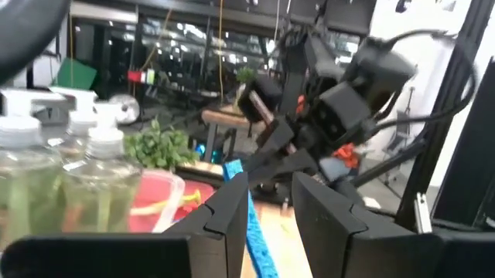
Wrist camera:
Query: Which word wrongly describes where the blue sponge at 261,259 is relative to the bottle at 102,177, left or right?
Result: left
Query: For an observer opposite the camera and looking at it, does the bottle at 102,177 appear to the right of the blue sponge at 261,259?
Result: yes
